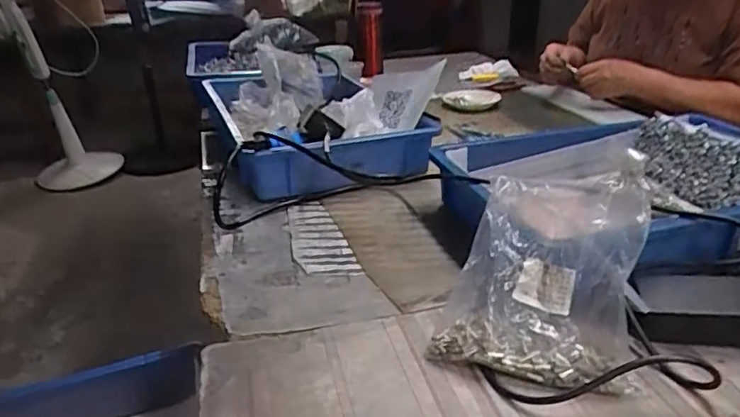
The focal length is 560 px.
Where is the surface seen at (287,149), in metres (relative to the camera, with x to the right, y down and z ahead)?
(-0.102, -0.073, 0.691)

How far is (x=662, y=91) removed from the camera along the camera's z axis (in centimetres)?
103.0

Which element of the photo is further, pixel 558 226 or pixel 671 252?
pixel 671 252

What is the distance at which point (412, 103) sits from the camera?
2.901 ft

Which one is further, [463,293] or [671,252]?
[671,252]

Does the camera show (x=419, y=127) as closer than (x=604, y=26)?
Yes

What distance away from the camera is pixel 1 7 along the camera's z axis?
1754 mm

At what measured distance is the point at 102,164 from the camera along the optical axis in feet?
6.71

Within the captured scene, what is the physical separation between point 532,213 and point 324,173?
0.31 meters

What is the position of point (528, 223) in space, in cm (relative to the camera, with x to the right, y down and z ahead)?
(14.2, 1.3, 50.0)

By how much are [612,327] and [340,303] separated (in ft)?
0.80

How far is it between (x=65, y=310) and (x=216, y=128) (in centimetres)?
90.5

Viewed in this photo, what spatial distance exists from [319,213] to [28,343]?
1.06m

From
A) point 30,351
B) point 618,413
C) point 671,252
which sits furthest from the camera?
point 30,351

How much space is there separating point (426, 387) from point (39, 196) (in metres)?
2.09

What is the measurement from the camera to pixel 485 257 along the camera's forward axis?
0.49 m

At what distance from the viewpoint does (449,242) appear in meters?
0.64

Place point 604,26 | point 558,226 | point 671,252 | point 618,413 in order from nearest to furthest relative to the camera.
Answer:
point 618,413 < point 558,226 < point 671,252 < point 604,26

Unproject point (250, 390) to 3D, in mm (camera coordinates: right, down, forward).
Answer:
(-95, 144, 444)

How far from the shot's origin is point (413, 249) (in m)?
0.64

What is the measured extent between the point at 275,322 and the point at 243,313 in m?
0.03

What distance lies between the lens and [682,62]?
3.399 ft

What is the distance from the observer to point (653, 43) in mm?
1057
